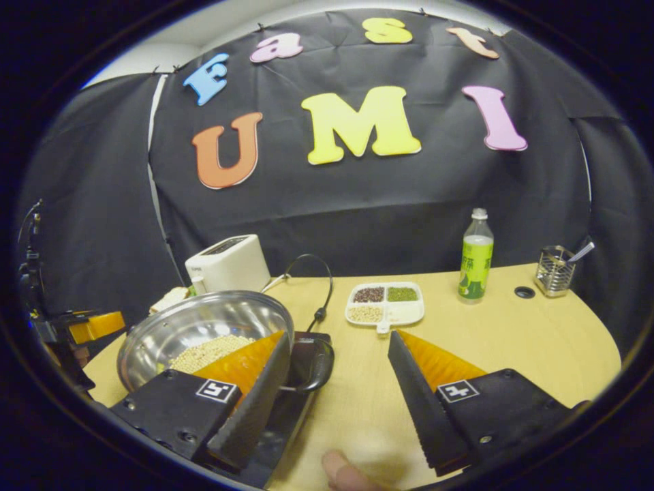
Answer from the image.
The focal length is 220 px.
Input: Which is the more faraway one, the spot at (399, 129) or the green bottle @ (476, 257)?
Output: the spot at (399, 129)
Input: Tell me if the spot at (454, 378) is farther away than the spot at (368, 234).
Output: no
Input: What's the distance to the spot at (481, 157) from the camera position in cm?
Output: about 50.3 centimetres
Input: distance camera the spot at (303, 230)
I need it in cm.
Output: about 72.4 centimetres
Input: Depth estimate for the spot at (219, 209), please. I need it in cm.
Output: about 74.4 centimetres
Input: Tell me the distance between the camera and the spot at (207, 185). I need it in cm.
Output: about 72.1 centimetres
